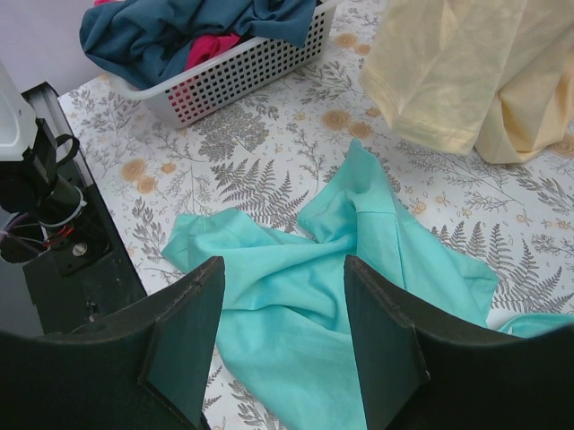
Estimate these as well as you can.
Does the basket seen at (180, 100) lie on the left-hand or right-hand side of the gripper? Left
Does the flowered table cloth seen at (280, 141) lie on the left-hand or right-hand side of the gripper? Left
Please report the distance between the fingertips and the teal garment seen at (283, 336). 20 cm
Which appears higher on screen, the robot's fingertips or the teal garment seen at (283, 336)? The robot's fingertips
